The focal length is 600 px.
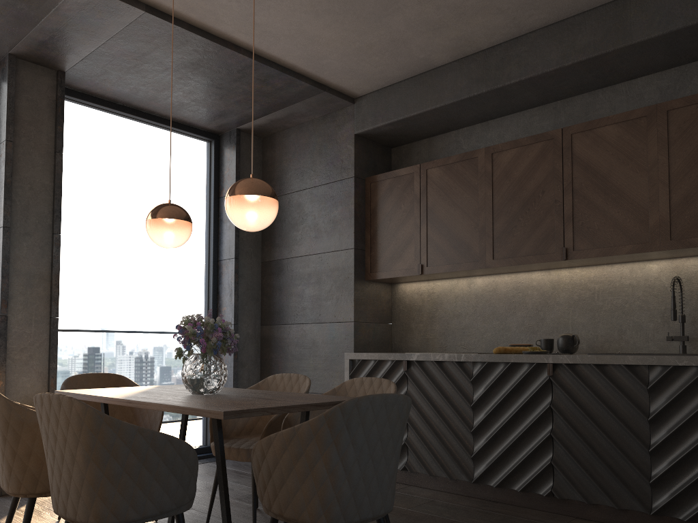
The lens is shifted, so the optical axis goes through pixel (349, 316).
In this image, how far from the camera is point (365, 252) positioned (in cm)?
501

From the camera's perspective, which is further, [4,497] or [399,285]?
[399,285]

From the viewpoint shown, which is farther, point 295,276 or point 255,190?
point 295,276

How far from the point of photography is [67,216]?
467 cm

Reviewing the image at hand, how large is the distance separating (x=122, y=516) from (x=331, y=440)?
755mm

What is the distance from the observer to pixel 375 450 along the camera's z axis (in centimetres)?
205

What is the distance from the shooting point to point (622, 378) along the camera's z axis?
3378 millimetres

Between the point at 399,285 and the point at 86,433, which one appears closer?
the point at 86,433

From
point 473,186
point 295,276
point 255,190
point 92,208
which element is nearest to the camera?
point 255,190

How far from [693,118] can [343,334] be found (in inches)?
111

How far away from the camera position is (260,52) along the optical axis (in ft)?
13.8

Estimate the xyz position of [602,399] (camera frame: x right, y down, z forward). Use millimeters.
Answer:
(1447, 472, 3431)

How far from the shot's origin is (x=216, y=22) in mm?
3829

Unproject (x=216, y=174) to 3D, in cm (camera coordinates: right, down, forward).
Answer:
(-125, -134, 566)

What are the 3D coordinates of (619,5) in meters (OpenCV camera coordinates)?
(1.59, -1.83, 3.55)

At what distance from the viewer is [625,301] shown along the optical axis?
3921 millimetres

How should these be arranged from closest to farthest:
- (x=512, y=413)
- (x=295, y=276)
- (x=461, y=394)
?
(x=512, y=413)
(x=461, y=394)
(x=295, y=276)

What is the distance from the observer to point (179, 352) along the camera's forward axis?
110 inches

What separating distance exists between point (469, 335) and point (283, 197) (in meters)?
2.16

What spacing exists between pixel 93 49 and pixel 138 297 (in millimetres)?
1936

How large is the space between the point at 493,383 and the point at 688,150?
5.77ft

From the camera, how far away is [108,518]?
200cm

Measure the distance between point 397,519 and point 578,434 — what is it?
116cm
